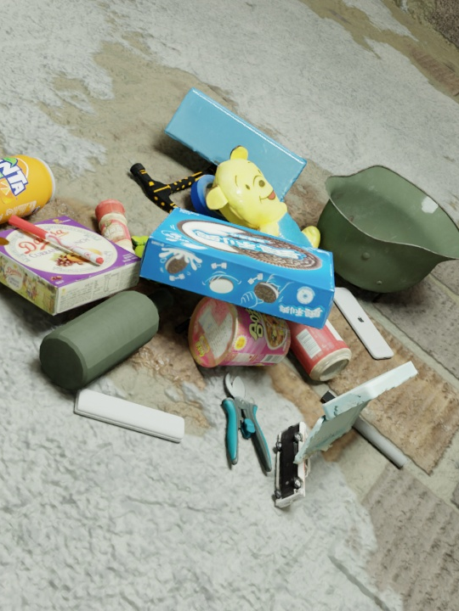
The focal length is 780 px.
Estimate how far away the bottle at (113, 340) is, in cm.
93.2
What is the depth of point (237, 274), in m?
0.994
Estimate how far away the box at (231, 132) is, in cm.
133.3
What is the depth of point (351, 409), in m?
0.919
